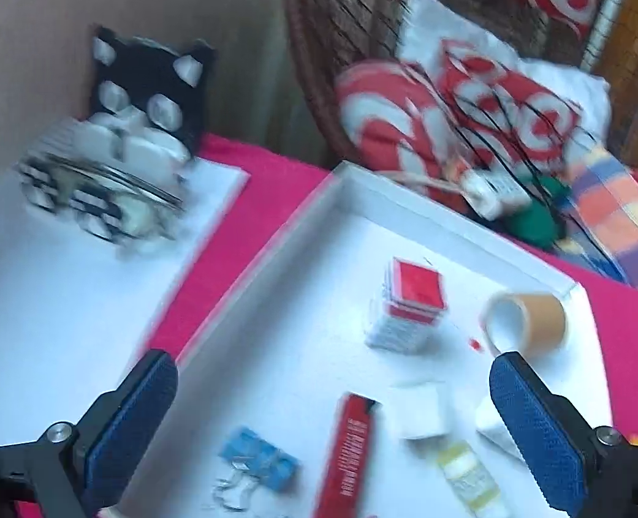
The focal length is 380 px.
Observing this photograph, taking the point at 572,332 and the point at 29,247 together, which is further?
the point at 572,332

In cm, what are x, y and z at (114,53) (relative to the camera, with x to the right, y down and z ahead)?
(-15.8, -15.6, 22.7)

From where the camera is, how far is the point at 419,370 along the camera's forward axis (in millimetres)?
231

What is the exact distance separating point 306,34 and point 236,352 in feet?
0.995

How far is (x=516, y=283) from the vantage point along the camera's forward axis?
0.316 meters

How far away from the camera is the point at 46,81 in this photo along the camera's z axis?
251 millimetres

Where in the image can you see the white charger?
(420,409)

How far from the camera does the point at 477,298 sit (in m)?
0.300

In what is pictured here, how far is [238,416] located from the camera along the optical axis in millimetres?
179

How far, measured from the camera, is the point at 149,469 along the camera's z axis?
141 mm

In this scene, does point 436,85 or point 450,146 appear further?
point 436,85

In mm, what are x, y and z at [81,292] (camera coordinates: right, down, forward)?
(-147, 21, 200)

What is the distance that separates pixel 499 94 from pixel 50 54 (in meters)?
0.772

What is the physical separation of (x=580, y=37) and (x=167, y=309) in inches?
41.24

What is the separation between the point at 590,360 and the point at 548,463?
0.233 m

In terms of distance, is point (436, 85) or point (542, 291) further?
point (436, 85)

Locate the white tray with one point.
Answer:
(269, 250)

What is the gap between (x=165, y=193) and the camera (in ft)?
0.857

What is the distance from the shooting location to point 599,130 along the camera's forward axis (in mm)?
690

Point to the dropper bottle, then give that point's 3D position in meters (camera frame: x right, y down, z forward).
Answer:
[469, 476], at (0.079, 0.116, 0.166)
